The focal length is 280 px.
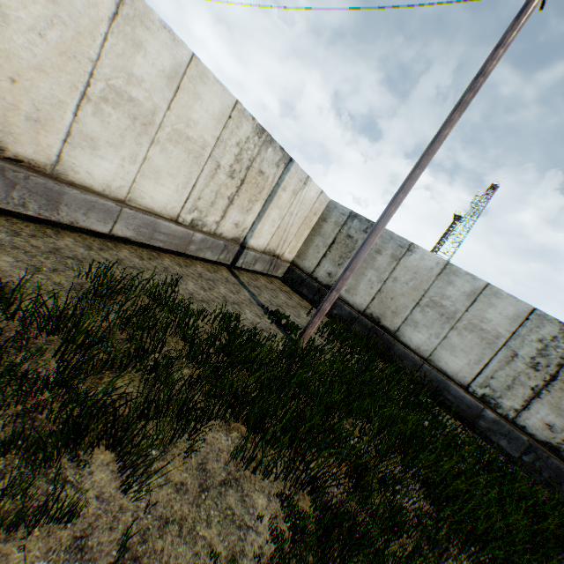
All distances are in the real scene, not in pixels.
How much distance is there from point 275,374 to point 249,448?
1213mm

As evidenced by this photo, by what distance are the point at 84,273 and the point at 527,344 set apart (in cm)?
1038

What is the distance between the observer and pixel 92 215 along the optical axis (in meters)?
5.16

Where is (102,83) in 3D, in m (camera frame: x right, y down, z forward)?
(-2.72, -3.01, 4.27)

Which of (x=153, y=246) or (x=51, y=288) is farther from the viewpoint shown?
(x=153, y=246)

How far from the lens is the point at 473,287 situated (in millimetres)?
8391

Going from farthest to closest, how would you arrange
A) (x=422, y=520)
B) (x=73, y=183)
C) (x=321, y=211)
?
1. (x=321, y=211)
2. (x=73, y=183)
3. (x=422, y=520)

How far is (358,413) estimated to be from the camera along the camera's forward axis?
4.89 m

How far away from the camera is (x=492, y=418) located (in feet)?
25.7

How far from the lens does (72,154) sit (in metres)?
4.50

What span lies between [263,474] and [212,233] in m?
6.01

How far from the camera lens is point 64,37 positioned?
3742 millimetres

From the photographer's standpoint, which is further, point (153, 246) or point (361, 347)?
point (361, 347)

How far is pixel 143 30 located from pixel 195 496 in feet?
19.9

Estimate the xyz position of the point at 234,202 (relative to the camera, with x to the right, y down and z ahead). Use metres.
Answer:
(-1.26, -2.13, 7.52)

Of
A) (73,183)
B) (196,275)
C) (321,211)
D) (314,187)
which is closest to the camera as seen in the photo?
(73,183)

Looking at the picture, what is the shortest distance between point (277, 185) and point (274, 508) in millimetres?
7575

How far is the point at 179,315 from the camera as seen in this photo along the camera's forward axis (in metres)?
4.28

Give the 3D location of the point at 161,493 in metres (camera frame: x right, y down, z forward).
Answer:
(-0.93, 1.64, 2.18)

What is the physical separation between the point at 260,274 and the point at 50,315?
8.05m

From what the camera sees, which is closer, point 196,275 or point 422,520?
point 422,520

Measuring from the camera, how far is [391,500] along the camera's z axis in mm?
3057

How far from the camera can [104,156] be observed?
4816mm
